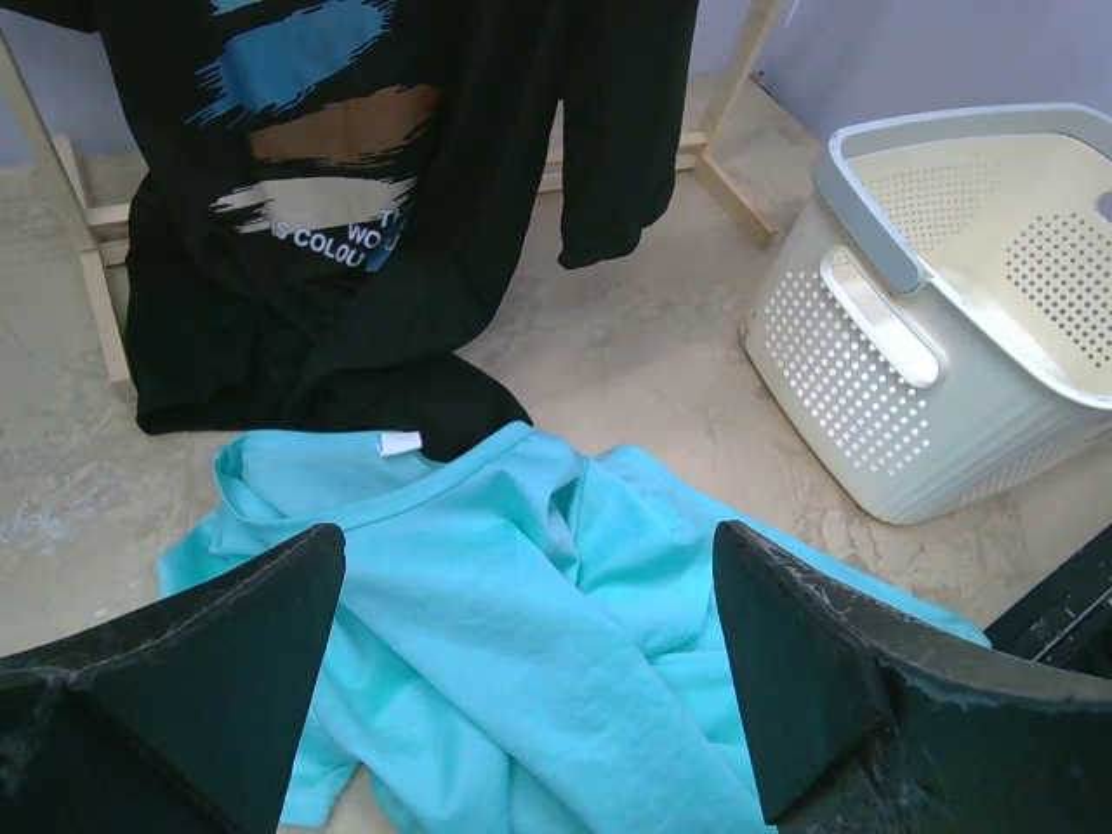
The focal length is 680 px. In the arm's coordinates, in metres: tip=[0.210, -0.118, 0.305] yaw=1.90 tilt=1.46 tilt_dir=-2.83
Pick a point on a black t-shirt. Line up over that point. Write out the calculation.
Black t-shirt: at (344, 152)
Spot straight below the gripper: (444, 754)
Gap right in the picture ≈ -0.107 m
Gap up in the picture ≈ 0.339 m
Picture right, in the arm's axes = (cos(yaw), sin(yaw)) = (cos(1.90), sin(1.90)) = (-0.323, 0.946)
Picture up, in the arm's axes = (-sin(yaw), cos(yaw)) = (-0.946, -0.323)
Move = gap right × picture right + gap up × picture up = -0.107 × (-0.323, 0.946) + 0.339 × (-0.946, -0.323) = (-0.286, -0.211) m
Target = tip + move = (0.210, -0.118) + (-0.286, -0.211) = (-0.076, -0.329) m
Length of the move = √((-0.286)² + (-0.211)²) = 0.355 m
Lined up before moving (within 0.02 m)? 0.355 ≥ 0.02, so no
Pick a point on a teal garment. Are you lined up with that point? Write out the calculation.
Teal garment: at (527, 668)
Spot straight below the gripper: (444, 754)
Gap right in the picture ≈ 0.039 m
Gap up in the picture ≈ 0.041 m
Picture right, in the arm's axes = (cos(yaw), sin(yaw)) = (cos(1.90), sin(1.90)) = (-0.323, 0.946)
Picture up, in the arm's axes = (-sin(yaw), cos(yaw)) = (-0.946, -0.323)
Move = gap right × picture right + gap up × picture up = 0.039 × (-0.323, 0.946) + 0.041 × (-0.946, -0.323) = (-0.051, 0.024) m
Target = tip + move = (0.210, -0.118) + (-0.051, 0.024) = (0.159, -0.094) m
Length of the move = √((-0.051)² + 0.024²) = 0.056 m
Lined up (within 0.02 m)? 0.056 ≥ 0.02, so no
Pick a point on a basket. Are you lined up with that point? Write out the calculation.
Basket: at (928, 330)
Spot straight below the gripper: (444, 754)
Gap right in the picture ≈ 0.272 m
Gap up in the picture ≈ 0.230 m
Picture right, in the arm's axes = (cos(yaw), sin(yaw)) = (cos(1.90), sin(1.90)) = (-0.323, 0.946)
Picture up, in the arm's axes = (-sin(yaw), cos(yaw)) = (-0.946, -0.323)
Move = gap right × picture right + gap up × picture up = 0.272 × (-0.323, 0.946) + 0.230 × (-0.946, -0.323) = (-0.305, 0.183) m
Target = tip + move = (0.210, -0.118) + (-0.305, 0.183) = (-0.095, 0.065) m
Length of the move = √((-0.305)² + 0.183²) = 0.356 m
Lined up (within 0.02 m)? 0.356 ≥ 0.02, so no
